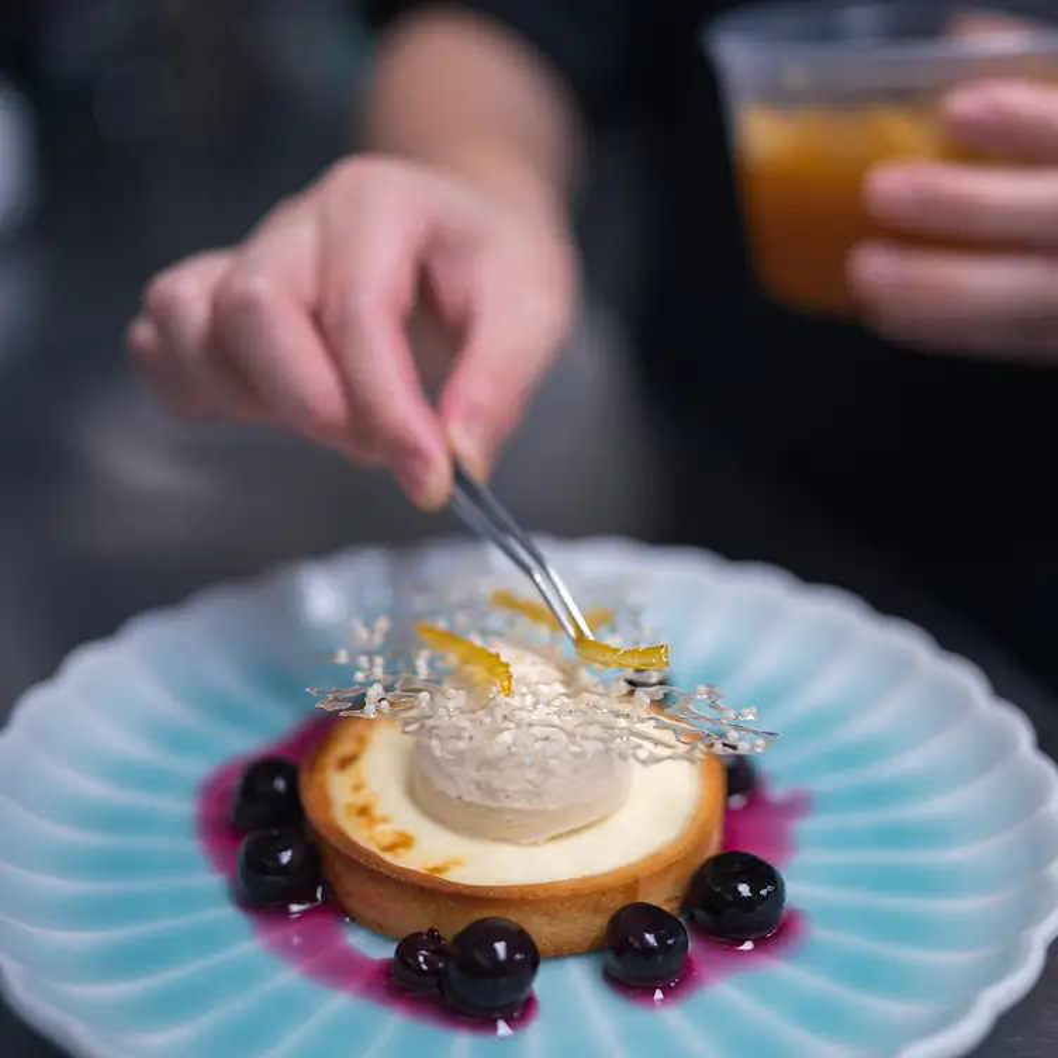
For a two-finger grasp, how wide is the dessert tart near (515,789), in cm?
Approximately 8.6 centimetres.
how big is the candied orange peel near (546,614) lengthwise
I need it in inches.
Approximately 1.0 inches.
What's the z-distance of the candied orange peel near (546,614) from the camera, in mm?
Approximately 393 millimetres.
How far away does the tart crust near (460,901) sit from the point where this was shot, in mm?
Approximately 356 millimetres.
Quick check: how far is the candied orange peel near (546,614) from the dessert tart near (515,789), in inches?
Approximately 1.6 inches.
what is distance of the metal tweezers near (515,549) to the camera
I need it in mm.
Approximately 402 millimetres.
